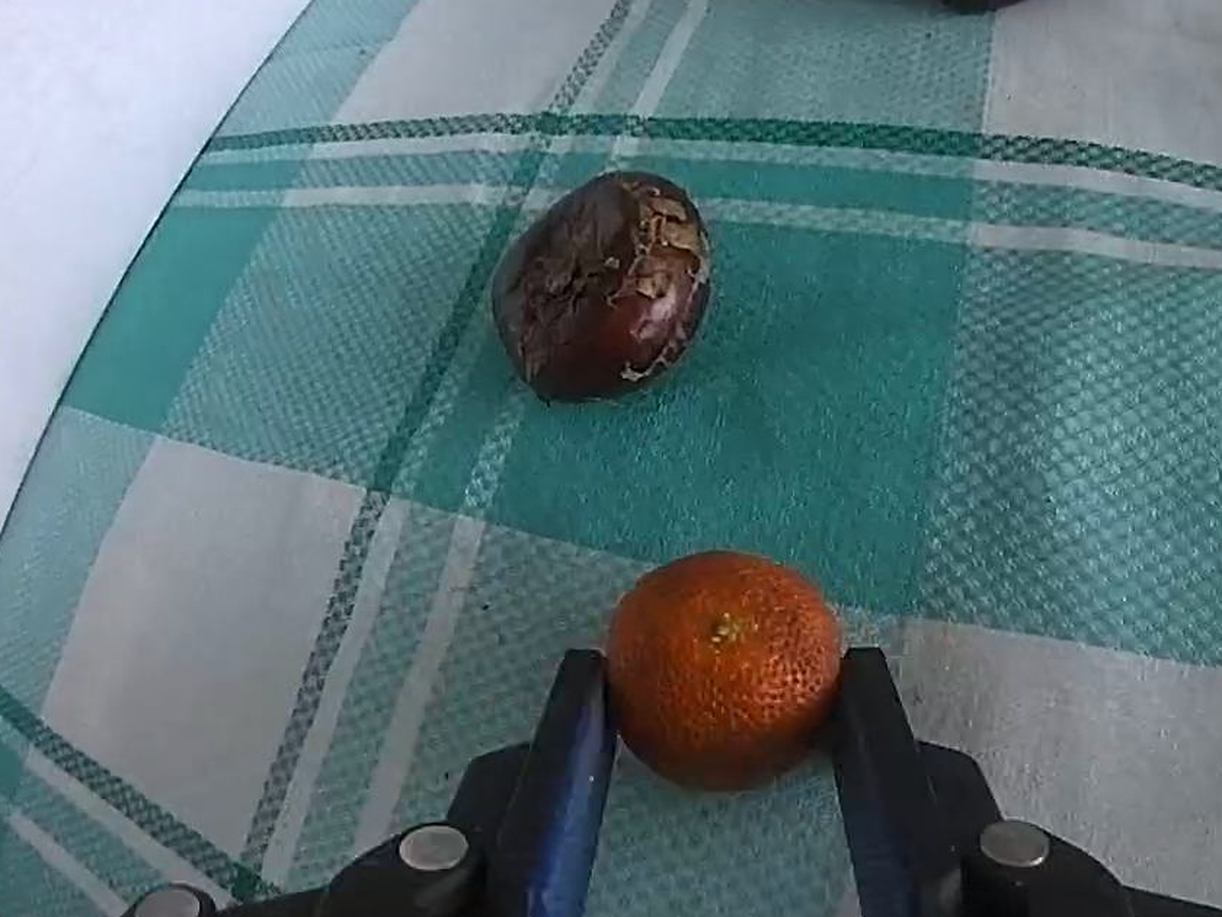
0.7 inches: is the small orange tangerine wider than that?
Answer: yes
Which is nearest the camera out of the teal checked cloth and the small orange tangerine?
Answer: the small orange tangerine
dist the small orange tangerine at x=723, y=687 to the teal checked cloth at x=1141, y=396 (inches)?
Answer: 3.2 inches
